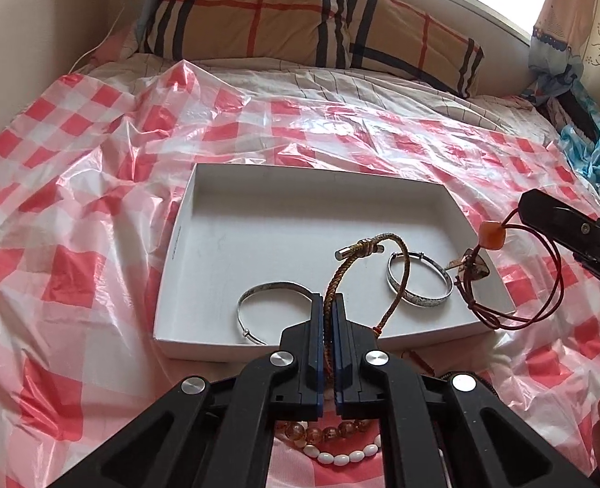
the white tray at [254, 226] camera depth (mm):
268
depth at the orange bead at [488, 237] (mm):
133
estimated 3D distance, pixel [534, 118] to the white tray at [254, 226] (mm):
1269
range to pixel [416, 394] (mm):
61
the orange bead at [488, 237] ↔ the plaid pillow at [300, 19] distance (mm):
823
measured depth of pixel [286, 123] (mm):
481
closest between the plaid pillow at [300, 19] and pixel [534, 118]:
plaid pillow at [300, 19]
